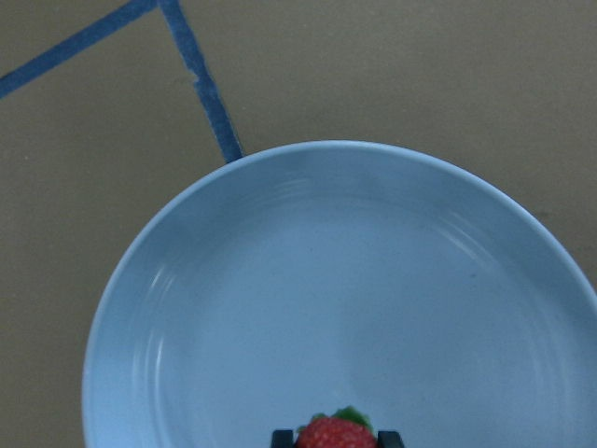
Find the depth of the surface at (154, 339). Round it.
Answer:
7 inches
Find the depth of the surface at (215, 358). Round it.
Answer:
7 inches
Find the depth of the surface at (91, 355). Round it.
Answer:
7 inches
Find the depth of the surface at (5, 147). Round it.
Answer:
8 inches
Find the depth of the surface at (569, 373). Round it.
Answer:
6 inches
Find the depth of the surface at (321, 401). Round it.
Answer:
7 inches
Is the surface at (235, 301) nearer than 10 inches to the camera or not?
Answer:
Yep
